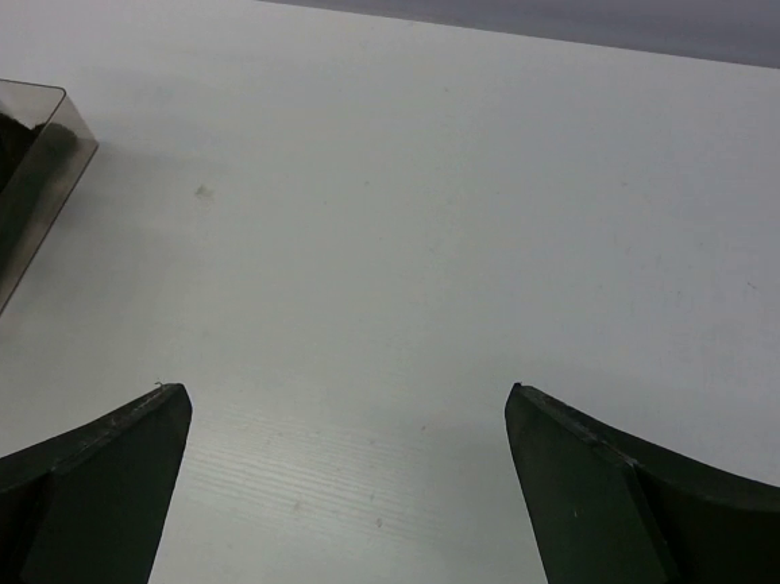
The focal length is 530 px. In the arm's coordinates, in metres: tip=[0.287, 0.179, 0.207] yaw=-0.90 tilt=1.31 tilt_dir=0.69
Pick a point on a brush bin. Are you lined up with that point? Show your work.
Brush bin: pixel (51, 122)
Spot straight below the gripper: (369, 500)
Offset right in the image ≈ -0.254 m
Offset up in the image ≈ 0.290 m
Image right, in the arm's axes = (cos(yaw), sin(yaw)) = (cos(-0.90), sin(-0.90)) = (0.622, -0.783)
Image up, in the arm's axes = (-sin(yaw), cos(yaw)) = (0.783, 0.622)
Move = offset right × image right + offset up × image up = -0.254 × (0.622, -0.783) + 0.290 × (0.783, 0.622) = (0.069, 0.379) m
Target = tip + move = (0.287, 0.179) + (0.069, 0.379) = (0.356, 0.558) m
Length of the move = √(0.069² + 0.379²) = 0.385 m
Lined up (within 0.02 m)? 0.385 ≥ 0.02, so no
